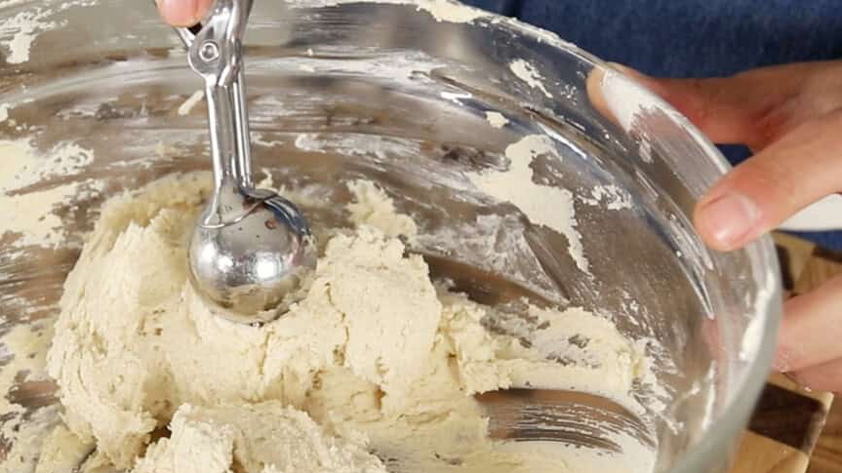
Operator: i need the depth for the cookie dough at pixel (x=315, y=407)
Give it in cm. No need to be exact. Answer in JSON.
Robot: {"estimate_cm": 58}
